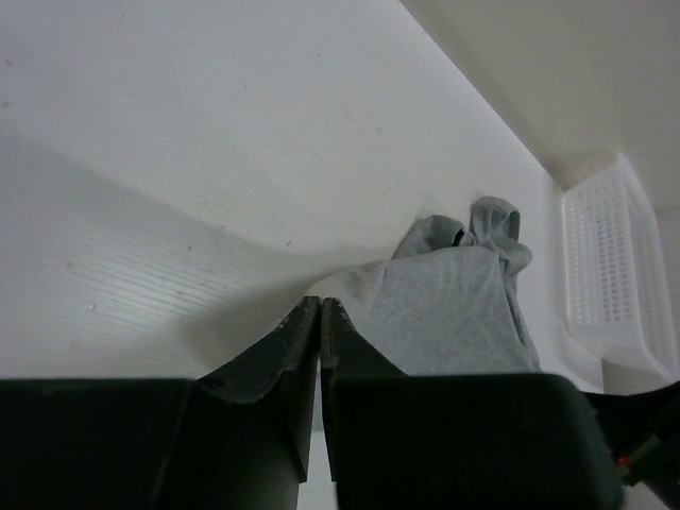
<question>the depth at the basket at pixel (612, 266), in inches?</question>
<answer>Around 24.9 inches</answer>
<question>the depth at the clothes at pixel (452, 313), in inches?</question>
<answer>Around 15.4 inches</answer>
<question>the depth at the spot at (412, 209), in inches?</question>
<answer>Around 17.0 inches</answer>
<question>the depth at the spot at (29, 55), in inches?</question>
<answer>Around 8.6 inches</answer>
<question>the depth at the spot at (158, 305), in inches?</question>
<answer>Around 9.5 inches</answer>
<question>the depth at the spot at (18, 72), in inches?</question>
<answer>Around 8.5 inches</answer>
